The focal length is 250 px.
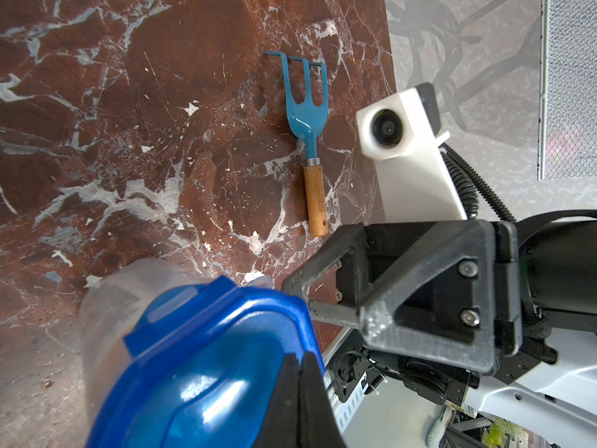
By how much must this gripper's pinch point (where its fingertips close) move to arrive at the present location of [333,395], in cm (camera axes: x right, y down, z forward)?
(5.1, 18.0, 26.6)

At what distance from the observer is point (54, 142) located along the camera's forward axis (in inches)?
6.11

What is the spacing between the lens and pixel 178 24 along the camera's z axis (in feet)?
0.665

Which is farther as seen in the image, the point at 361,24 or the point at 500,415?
the point at 361,24

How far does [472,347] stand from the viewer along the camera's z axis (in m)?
0.113

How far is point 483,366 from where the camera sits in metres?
0.114

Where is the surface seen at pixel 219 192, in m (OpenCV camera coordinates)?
(-0.073, -0.027, 0.232)

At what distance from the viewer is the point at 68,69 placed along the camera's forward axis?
158mm

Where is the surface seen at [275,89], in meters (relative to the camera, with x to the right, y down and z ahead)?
(-0.025, -0.138, 0.274)

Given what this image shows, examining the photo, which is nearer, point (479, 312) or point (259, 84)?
point (479, 312)

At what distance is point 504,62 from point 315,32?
13.48 inches

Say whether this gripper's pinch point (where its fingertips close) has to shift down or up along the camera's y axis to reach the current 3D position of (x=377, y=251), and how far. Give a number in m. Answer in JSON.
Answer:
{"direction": "up", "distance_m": 0.033}

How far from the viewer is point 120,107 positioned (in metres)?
0.178

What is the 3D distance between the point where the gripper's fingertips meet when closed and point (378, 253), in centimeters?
9.5

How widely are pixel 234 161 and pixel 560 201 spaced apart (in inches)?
22.02

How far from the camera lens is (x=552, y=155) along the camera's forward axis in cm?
34.8

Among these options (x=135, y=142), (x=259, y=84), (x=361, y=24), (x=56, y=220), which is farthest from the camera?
(x=361, y=24)

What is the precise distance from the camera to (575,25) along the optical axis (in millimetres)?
348

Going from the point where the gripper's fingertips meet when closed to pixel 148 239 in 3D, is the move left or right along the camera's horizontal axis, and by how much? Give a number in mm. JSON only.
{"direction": "left", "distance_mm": 115}

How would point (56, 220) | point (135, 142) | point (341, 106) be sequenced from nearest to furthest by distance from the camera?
1. point (56, 220)
2. point (135, 142)
3. point (341, 106)

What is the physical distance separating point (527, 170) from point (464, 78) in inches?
7.61

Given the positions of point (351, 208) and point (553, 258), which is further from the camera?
point (351, 208)

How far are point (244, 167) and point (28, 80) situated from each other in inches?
5.89

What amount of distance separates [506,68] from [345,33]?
290 millimetres

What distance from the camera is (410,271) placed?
0.333 feet

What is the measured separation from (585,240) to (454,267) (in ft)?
0.337

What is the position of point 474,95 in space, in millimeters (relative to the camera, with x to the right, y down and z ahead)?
(326, -222, 462)
